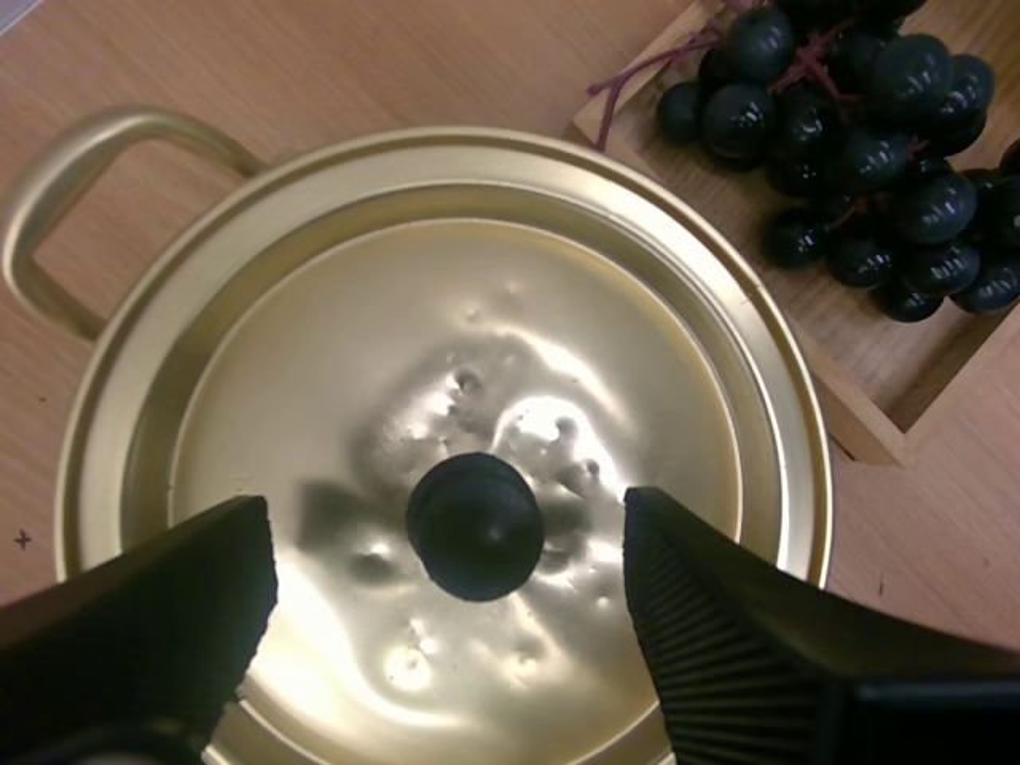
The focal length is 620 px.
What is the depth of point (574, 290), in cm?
14.6
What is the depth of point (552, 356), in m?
0.142
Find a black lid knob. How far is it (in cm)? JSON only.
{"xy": [475, 533], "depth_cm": 10.9}
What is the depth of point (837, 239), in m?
0.199
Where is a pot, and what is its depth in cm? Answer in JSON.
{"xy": [402, 302], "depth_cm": 14.0}
